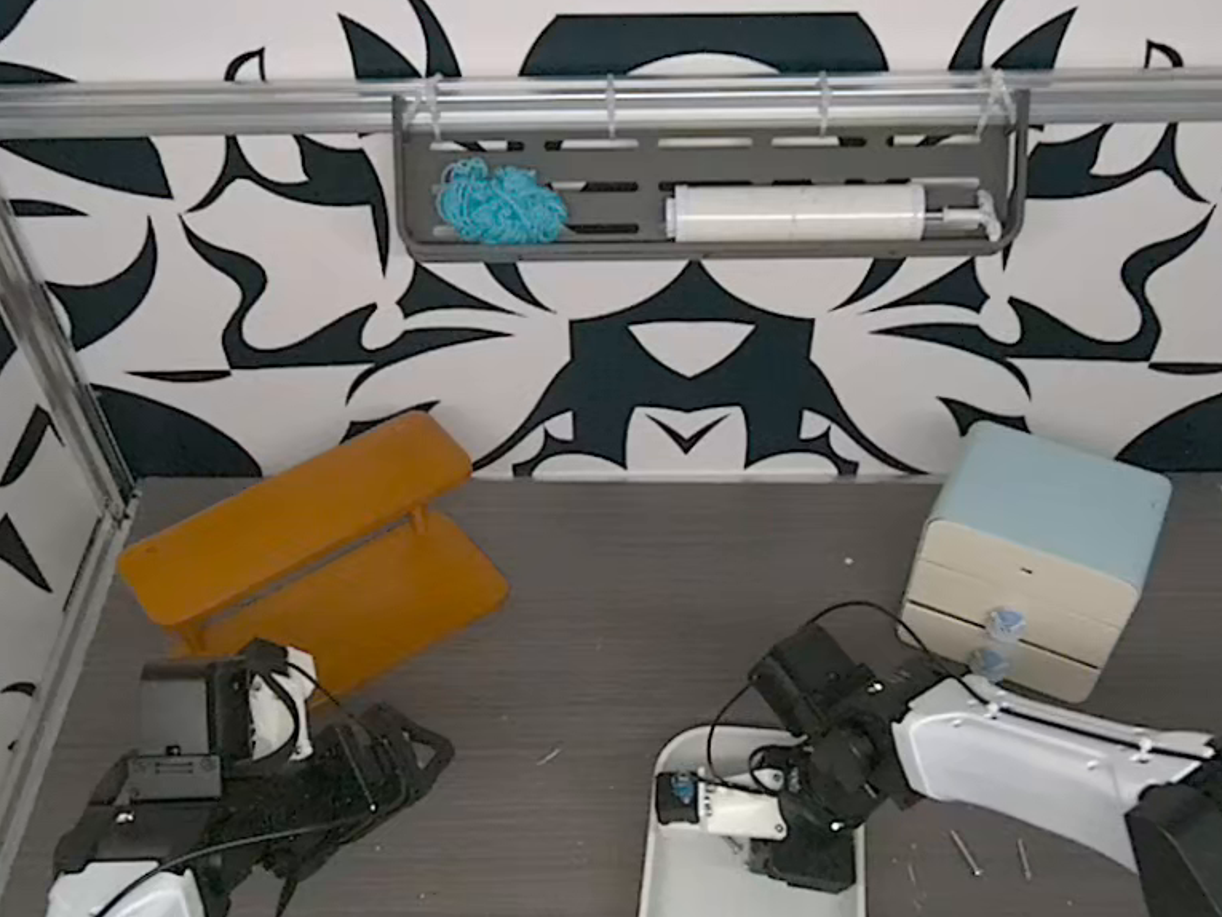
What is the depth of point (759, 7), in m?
0.900
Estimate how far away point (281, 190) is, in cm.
101.5
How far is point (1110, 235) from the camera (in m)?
1.042
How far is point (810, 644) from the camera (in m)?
0.795
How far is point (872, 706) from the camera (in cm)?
71.6
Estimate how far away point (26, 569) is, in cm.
111.5
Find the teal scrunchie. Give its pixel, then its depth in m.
(503, 205), 0.919 m
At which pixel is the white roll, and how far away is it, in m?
(697, 213), 0.916 m
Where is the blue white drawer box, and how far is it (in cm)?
(1031, 564), 96.8 cm
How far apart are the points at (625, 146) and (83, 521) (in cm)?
68.2
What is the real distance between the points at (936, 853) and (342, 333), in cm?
69.7
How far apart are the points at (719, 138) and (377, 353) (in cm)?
38.6
